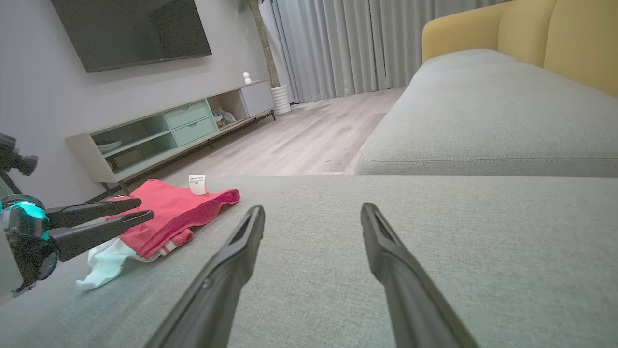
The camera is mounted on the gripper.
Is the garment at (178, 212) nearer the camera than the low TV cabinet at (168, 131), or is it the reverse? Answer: The garment
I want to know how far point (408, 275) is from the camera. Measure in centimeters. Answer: Approximately 7.0 centimeters
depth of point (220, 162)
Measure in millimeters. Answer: Approximately 1976 millimeters
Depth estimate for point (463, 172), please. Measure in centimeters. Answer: Approximately 42.8 centimeters
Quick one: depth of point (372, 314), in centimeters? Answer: Approximately 15.9 centimeters
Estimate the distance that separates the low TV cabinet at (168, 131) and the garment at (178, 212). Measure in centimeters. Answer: Approximately 196.9 centimeters
